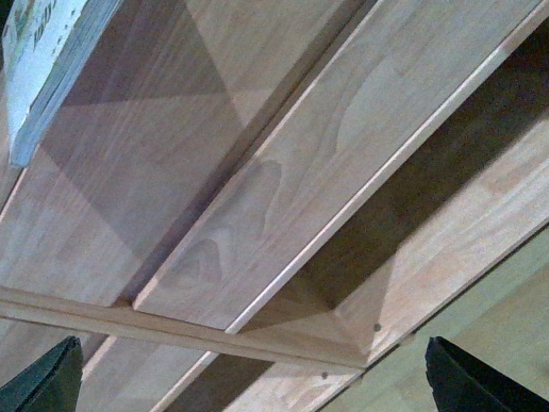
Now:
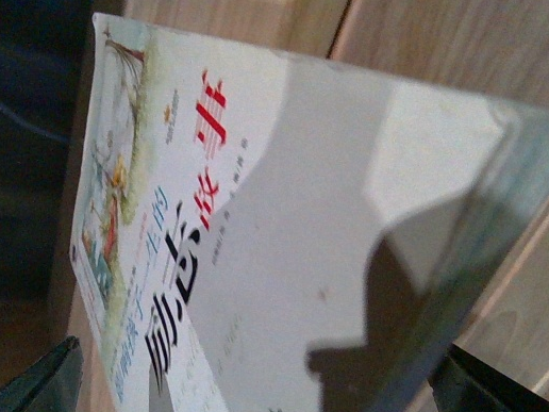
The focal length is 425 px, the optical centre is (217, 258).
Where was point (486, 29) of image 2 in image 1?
out of view
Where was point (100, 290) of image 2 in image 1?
[17, 34]
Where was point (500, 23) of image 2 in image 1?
out of view
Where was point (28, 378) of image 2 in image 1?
on the gripper
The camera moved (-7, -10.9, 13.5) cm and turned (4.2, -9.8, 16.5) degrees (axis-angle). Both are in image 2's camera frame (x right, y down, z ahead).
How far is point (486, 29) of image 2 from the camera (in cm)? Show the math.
Match in image 1: out of view, so can't triangulate
Depth by eye ≈ 12.0 cm
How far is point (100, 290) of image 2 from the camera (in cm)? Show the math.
Match in image 1: (17, 34)
Lens distortion: small
Without the rotation = (17, 34) rotated by (-4.2, 9.8, -16.5) degrees = (59, 135)
Shift in y = 135 - 290 = -155 px
Pixels from centre = 135 - 258 = -123 px
Depth = (focal length * move down - pixels from centre * move ahead) / shift = (425 * (-10.9) - (-123) * 13.5) / (-155) = (-4632.5 - (-1660.5)) / (-155) = -2972 / (-155) = 19.2 cm
